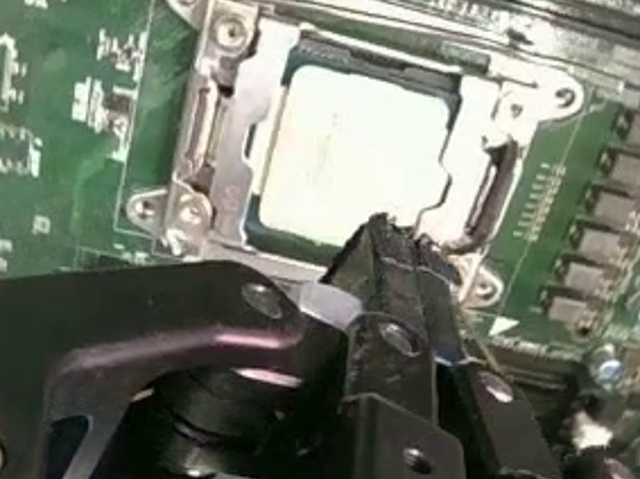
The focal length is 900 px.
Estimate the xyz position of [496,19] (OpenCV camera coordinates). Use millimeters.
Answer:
(41, -51, 214)

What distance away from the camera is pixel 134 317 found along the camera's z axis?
3.74 inches

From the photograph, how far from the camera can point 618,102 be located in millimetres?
224

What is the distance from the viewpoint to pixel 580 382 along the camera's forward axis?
25.4cm

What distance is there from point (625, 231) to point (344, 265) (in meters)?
0.112

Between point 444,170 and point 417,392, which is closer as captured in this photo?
point 417,392

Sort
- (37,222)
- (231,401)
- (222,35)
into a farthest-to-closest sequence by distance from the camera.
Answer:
(37,222) → (222,35) → (231,401)

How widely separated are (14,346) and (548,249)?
18.3cm

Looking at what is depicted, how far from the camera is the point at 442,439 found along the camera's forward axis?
96 millimetres

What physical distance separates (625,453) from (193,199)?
0.499ft

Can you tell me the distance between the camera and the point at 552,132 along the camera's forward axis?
0.745 feet

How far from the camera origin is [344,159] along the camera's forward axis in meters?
0.221

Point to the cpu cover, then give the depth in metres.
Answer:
[222, 129], 0.219 metres

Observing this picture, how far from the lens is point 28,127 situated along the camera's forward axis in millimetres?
225

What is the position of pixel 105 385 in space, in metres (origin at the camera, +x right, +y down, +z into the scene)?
(-0.022, 0.015, 0.089)

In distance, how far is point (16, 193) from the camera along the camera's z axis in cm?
23.3

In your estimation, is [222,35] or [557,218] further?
[557,218]

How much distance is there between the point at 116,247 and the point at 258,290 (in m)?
0.135
